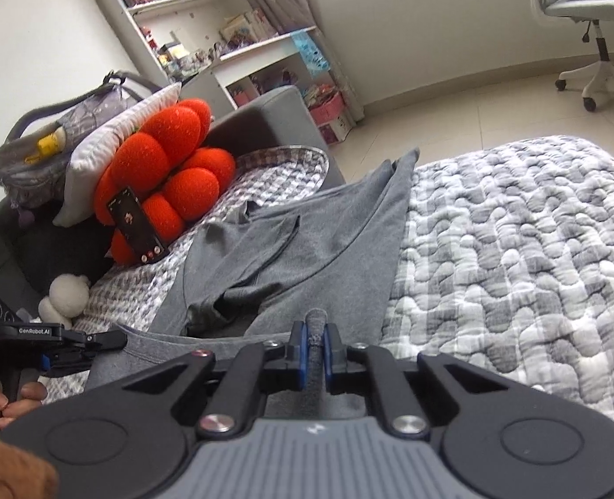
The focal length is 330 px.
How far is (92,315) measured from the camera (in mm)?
581

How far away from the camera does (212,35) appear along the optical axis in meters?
1.655

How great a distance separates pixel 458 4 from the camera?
1346mm

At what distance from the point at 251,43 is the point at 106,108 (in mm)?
1370

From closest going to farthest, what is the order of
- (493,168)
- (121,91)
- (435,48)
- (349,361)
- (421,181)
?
(349,361)
(493,168)
(421,181)
(121,91)
(435,48)

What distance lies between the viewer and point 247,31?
1.654 m

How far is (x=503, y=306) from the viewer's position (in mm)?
162

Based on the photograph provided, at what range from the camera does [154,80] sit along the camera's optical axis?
1.248 meters

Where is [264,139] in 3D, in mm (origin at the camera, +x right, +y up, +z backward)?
(-100, 257, -732)

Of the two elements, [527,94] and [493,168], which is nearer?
[493,168]

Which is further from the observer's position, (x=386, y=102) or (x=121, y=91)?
(x=386, y=102)

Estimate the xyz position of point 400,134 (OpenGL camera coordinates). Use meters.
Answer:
(0.491, 0.608, -1.601)

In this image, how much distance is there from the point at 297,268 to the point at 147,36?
155.6 centimetres

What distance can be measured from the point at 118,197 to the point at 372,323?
572mm

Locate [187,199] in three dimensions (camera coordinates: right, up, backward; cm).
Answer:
(-24.0, 10.1, -62.4)

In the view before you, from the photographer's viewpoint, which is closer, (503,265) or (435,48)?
(503,265)

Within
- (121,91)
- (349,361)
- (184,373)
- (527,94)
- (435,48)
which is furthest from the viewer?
(435,48)

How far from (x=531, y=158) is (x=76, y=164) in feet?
2.447

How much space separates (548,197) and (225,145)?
732 millimetres

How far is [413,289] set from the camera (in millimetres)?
212

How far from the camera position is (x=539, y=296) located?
5.97 inches

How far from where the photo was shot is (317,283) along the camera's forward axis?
0.825 ft

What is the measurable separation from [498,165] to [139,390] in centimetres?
31.9
